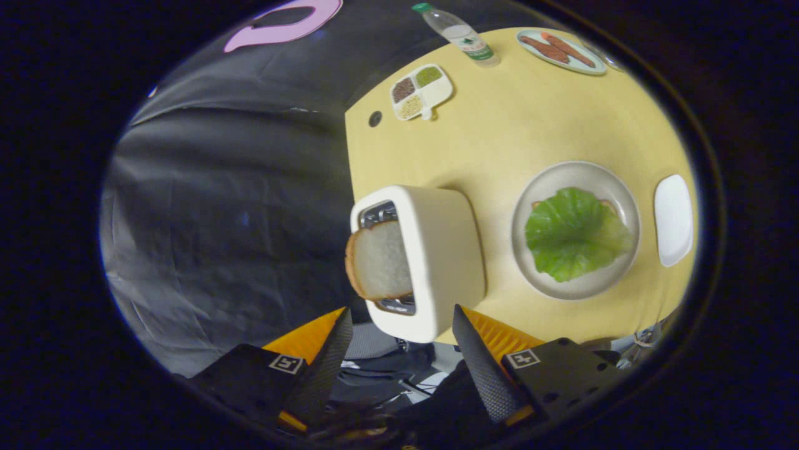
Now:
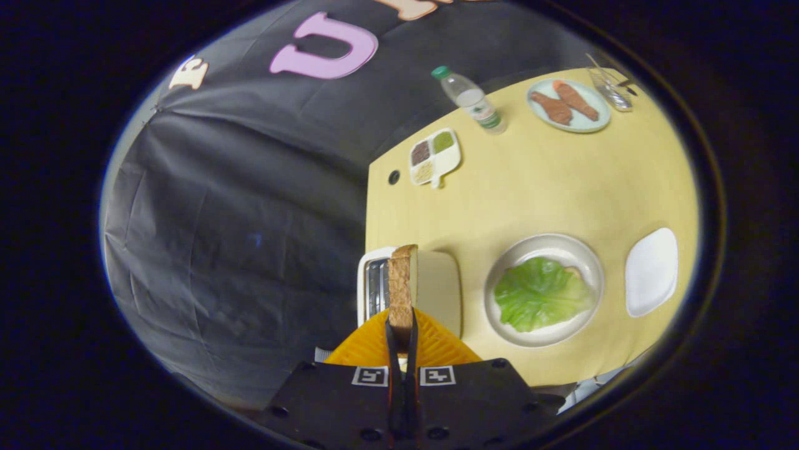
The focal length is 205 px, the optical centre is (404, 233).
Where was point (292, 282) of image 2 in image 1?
[283, 255]
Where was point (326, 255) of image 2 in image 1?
[313, 218]
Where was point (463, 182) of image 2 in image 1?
[460, 112]
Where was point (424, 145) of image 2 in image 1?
[406, 81]
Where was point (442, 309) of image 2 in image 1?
[466, 259]
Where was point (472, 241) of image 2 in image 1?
[483, 174]
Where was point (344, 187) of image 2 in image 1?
[319, 142]
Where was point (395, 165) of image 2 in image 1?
[375, 107]
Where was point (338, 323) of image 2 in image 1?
[341, 288]
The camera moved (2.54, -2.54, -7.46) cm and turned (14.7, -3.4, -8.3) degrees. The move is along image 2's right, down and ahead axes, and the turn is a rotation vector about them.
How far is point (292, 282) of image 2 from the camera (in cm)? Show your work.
In image 1: (283, 255)
Lens distortion: too large to triangulate
Depth by eye ~ 67.6 cm
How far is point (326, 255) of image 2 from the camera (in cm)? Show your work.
In image 1: (313, 218)
Lens distortion: small
Without the rotation = (313, 218) rotated by (-14.7, 3.4, 8.3) degrees = (326, 259)
Disparity in y = 259 - 255 = 4 px, too small to triangulate
Depth by eye ~ 78.5 cm
